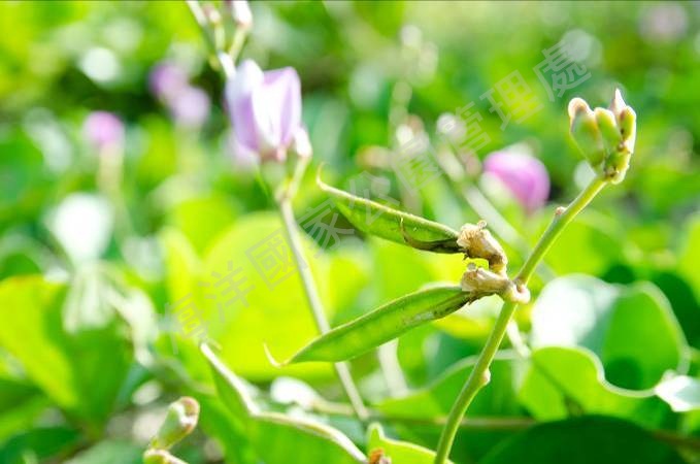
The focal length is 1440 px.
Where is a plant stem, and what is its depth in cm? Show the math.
Pixel: (317, 302)
Endpoints: (279, 197), (362, 420)
Span in the image = √((362 - 279)² + (420 - 197)²) = 238 px
Physical span ≈ 6.8 cm
Depth = focal length · physical span / span in the image = 1440 · 6.8 / 238 = 41.1 cm
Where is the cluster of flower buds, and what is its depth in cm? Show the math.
Pixel: (605, 135)
Endpoints: (579, 98), (622, 178)
Span in the image = √((622 - 579)² + (178 - 98)²) = 91 px
Physical span ≈ 2.0 cm
Depth = focal length · physical span / span in the image = 1440 · 2.0 / 91 = 31.6 cm
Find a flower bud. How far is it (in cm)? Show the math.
Pixel: (265, 109)
Endpoints: (254, 62), (272, 160)
Span in the image = √((272 - 254)² + (160 - 62)²) = 100 px
Physical span ≈ 2.9 cm
Depth = focal length · physical span / span in the image = 1440 · 2.9 / 100 = 41.8 cm
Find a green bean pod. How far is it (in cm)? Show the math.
Pixel: (385, 325)
Endpoints: (288, 362), (475, 294)
Span in the image = √((475 - 288)² + (362 - 294)²) = 199 px
Physical span ≈ 4.6 cm
Depth = focal length · physical span / span in the image = 1440 · 4.6 / 199 = 33.3 cm
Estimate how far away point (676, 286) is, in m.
0.50
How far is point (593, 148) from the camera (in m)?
0.32
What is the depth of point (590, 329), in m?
0.45
